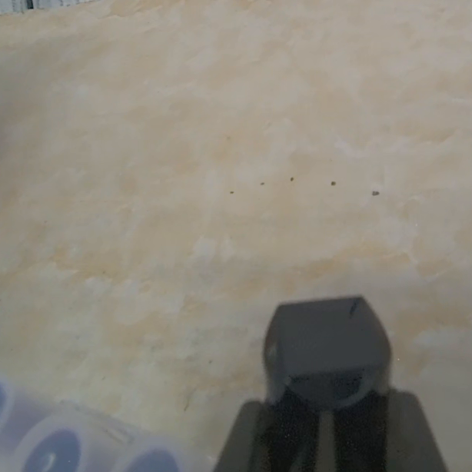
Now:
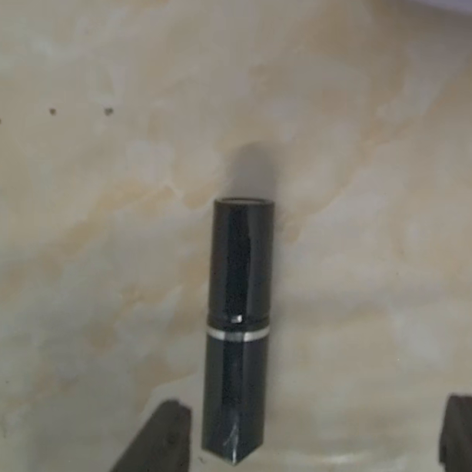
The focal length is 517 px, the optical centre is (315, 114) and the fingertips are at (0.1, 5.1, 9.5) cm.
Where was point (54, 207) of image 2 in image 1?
[308, 243]
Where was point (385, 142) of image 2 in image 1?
out of view
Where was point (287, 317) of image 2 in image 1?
out of view
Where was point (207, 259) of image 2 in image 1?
[424, 317]
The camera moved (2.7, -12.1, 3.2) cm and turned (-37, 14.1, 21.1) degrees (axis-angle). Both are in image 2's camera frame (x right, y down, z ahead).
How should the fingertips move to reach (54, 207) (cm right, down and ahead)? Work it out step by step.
In image 1: (308, 243)
Lens distortion: small
Corrected for the turn = (308, 243) rotated by (37, -14.1, -21.1) degrees = (157, -81)
Disparity in y = -81 - 207 = -288 px
Pixels from centre = -81 - 114 = -195 px
Depth = (focal length * move down - pixels from centre * move ahead) / disparity = (517 * (-12.1) - (-195) * 3.2) / (-288) = (-6255.7 - (-624)) / (-288) = -5631.7 / (-288) = 19.6 cm
Right of the camera ~ -9.9 cm
Down from the camera ~ 3.3 cm
From the fingertips = (right, down, depth) - fingertips = (-9.9, 3.3, 19.6) - (0.1, 5.1, 9.5) = (-10.0, -1.8, 10.1) cm
Would the fingertips close on that exact spot? no
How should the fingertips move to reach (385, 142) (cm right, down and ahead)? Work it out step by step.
In image 1: out of view, so can't triangulate
Depth ~ 17.1 cm
Right of the camera = (x - centre x) * depth / focal length = (385 - 315) * 17.1 / 517 = 2.3 cm
Down from the camera = (y - centre y) * depth / focal length = (142 - 114) * 17.1 / 517 = 0.9 cm
From the fingertips = (right, down, depth) - fingertips = (2.3, 0.9, 17.1) - (0.1, 5.1, 9.5) = (2.2, -4.2, 7.6) cm
Would the fingertips close on that exact spot? no
